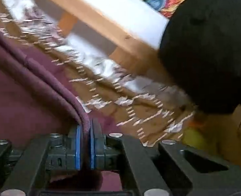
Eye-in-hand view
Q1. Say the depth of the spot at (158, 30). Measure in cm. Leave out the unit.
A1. 73.8

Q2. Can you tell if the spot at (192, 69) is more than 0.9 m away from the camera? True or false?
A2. false

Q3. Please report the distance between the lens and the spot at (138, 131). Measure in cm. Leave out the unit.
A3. 54.1

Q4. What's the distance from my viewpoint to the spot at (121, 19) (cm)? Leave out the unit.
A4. 73.3

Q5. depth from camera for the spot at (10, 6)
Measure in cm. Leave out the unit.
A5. 60.3

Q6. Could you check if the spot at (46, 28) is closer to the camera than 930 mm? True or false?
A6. true

